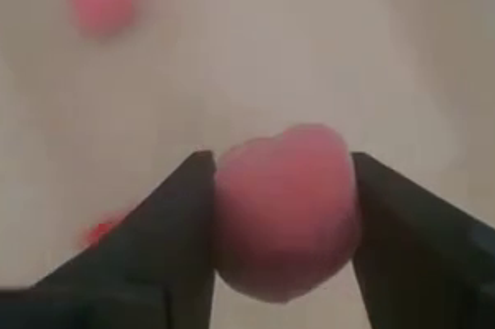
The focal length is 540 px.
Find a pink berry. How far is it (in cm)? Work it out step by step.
Location: (283, 206)
Edges: (276, 136), (295, 296)
Apparent span = √((295 - 276)² + (296 - 136)²) = 161 px
True span ≈ 2.8 cm
Depth = focal length × true span / apparent span = 540 × 2.8 / 161 = 9.4 cm
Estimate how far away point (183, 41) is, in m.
0.270
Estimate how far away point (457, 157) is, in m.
0.271
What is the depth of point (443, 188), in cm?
27.0
